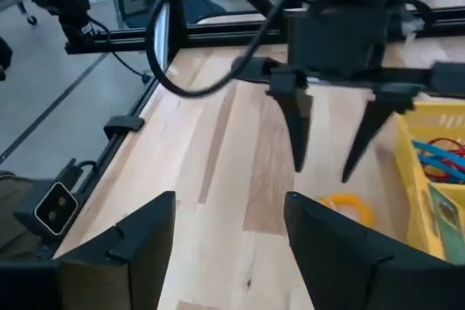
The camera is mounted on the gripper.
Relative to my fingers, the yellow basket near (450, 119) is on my right.
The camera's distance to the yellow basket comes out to 0.282 m.
